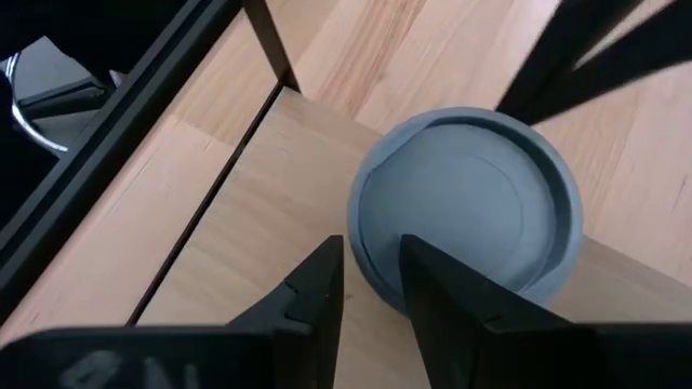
sideways alignment to the blue-grey-topped can: Right: 2.7 centimeters.
Gripper-view vertical move to the blue-grey-topped can: Up.
the blue-grey-topped can distance along gripper axis: 0.6 centimeters.
